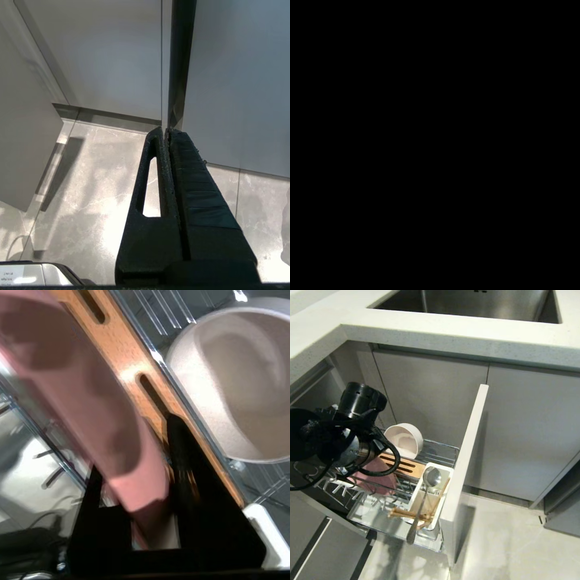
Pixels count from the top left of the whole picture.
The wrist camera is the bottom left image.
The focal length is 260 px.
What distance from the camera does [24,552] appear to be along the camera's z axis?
61.9 cm

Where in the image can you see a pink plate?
(74, 395)

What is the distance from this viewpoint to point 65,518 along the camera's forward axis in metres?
0.803

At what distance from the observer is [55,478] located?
0.804 m

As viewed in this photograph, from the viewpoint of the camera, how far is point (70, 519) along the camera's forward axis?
816 mm

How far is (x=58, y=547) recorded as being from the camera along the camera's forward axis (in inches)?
24.05
